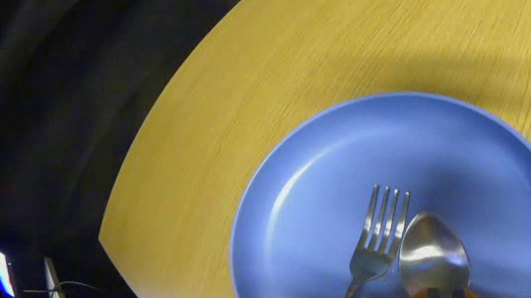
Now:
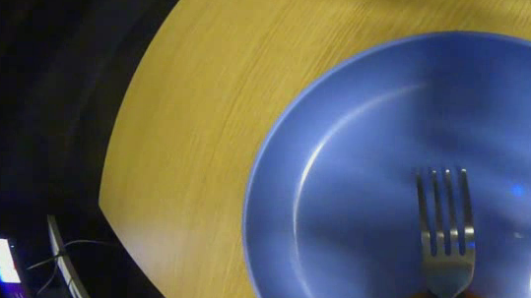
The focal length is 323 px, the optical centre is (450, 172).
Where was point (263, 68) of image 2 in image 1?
[242, 121]
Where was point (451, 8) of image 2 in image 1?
[368, 68]
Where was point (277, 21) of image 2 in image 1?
[252, 88]
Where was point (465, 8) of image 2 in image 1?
[378, 67]
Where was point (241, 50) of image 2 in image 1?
[226, 110]
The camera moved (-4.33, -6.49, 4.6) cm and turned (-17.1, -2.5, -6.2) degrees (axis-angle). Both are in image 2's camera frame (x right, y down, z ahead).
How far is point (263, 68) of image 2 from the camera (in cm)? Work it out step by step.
Same point in image 1: (242, 121)
Lens distortion: too large to triangulate
Depth by eye: about 18.4 cm
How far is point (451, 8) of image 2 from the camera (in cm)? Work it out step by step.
Same point in image 1: (368, 68)
Lens distortion: too large to triangulate
Depth by eye: about 16.6 cm
